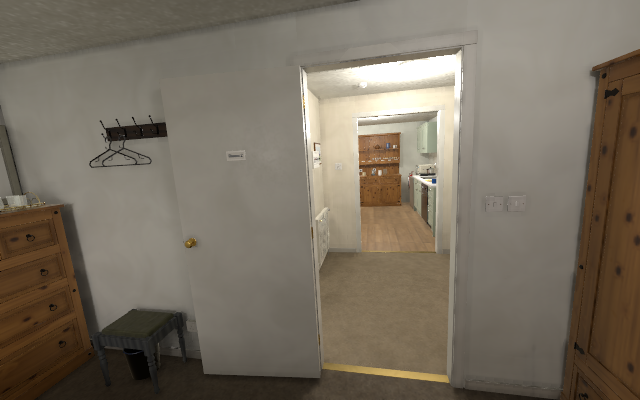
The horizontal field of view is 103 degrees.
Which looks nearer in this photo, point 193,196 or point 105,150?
point 193,196

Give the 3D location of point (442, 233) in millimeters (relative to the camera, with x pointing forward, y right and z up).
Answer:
(3736, 1780, -487)

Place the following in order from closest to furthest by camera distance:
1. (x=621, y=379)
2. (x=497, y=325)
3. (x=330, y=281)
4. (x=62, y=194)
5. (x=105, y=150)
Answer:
(x=621, y=379) → (x=497, y=325) → (x=105, y=150) → (x=62, y=194) → (x=330, y=281)

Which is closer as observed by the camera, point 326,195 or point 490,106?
point 490,106

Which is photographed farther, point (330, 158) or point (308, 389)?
point (330, 158)

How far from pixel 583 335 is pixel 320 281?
2.301 meters

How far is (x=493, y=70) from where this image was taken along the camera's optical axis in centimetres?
132.1

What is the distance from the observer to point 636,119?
1.045 meters

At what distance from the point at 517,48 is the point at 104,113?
2.567 meters

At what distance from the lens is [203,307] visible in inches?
69.59

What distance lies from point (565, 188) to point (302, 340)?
1.774 meters

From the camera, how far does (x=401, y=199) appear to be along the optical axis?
775.6 centimetres

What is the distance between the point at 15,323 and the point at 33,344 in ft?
0.663

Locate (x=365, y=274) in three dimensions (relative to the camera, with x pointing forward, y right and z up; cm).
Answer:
(327.9, 58.0, -95.0)

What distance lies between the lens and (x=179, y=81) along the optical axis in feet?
4.978

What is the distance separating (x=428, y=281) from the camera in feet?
9.886

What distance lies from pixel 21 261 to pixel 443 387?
289.1cm

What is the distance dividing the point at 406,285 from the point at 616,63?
2438 millimetres

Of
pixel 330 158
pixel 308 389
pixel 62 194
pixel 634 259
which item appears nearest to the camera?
pixel 634 259

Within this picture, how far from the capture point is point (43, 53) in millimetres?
1786

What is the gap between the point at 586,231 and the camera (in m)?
1.298

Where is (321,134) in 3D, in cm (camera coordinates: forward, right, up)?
(382.2, 2.2, 97.4)

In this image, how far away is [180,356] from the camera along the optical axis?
6.752 feet
